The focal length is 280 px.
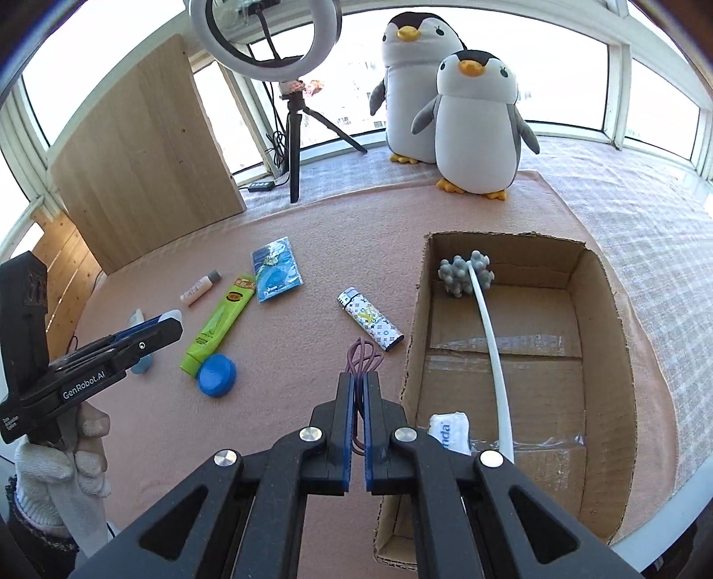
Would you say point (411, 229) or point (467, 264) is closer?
point (467, 264)

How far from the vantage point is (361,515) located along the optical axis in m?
0.175

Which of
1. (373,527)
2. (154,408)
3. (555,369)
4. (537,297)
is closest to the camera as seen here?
(373,527)

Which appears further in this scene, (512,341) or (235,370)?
(235,370)

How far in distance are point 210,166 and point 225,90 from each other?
0.592 feet

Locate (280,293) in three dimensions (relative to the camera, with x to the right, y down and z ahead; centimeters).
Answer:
(-9.1, -1.9, 31.5)

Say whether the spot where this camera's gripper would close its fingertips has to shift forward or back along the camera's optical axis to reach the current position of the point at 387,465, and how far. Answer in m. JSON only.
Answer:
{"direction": "back", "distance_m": 0.061}

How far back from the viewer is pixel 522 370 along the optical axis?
20.4 centimetres

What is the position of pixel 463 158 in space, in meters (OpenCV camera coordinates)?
(0.136, -0.196, 0.299)

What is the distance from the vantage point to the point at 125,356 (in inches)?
5.24

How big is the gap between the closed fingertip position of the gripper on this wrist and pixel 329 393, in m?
0.123

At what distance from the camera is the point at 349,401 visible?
0.317 ft

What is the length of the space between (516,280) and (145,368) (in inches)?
19.23

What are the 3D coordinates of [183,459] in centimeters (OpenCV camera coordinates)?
(-19.4, 16.7, 22.8)

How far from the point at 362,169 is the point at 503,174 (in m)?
0.259

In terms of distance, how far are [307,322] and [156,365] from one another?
0.248 m

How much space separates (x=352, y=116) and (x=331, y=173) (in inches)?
5.96

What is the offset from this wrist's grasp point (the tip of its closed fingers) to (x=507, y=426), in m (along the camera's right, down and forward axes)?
(0.102, 0.044, 0.028)

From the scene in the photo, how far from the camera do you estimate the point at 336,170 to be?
483 millimetres

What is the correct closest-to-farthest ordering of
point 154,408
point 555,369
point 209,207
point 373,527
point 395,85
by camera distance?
point 373,527
point 555,369
point 154,408
point 395,85
point 209,207

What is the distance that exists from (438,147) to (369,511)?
0.419 m

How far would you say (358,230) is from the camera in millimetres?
357

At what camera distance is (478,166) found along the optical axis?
0.298 meters

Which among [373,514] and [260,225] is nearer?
[373,514]

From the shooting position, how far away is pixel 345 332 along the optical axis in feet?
0.901

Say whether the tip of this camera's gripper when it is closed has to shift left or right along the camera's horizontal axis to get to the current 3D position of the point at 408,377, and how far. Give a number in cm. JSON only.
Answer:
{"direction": "right", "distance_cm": 3.2}

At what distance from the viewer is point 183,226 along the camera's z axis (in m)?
0.488
